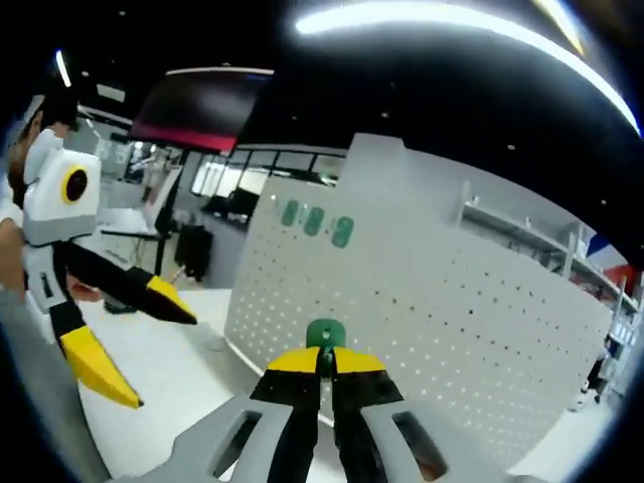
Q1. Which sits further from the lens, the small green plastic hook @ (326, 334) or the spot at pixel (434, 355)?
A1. the spot at pixel (434, 355)

